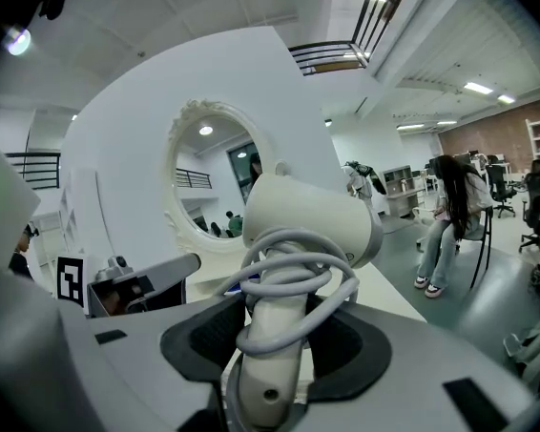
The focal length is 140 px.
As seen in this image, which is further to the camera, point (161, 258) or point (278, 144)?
point (161, 258)

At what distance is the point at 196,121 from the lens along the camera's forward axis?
577 mm

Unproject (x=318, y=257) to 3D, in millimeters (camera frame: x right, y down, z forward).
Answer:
(33, 28, 93)

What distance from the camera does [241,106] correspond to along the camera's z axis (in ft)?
1.694

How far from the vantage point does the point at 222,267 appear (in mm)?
602

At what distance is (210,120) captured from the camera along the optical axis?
574 millimetres

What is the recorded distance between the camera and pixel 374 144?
8.898ft

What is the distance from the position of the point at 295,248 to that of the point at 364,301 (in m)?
0.326

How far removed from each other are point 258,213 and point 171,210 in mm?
703

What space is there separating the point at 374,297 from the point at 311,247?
1.089 ft

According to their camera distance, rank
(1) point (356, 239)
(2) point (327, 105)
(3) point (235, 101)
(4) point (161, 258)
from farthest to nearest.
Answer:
(2) point (327, 105), (4) point (161, 258), (3) point (235, 101), (1) point (356, 239)

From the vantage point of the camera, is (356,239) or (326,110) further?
(326,110)

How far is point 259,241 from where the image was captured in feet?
0.344

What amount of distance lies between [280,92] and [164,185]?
0.679m

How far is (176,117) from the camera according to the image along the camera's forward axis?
55.4cm

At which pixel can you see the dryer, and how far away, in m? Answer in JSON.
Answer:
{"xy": [311, 220], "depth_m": 0.109}

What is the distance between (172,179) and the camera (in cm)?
63.7

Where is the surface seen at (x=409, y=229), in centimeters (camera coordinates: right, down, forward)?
(244.2, 20.0, 190.1)
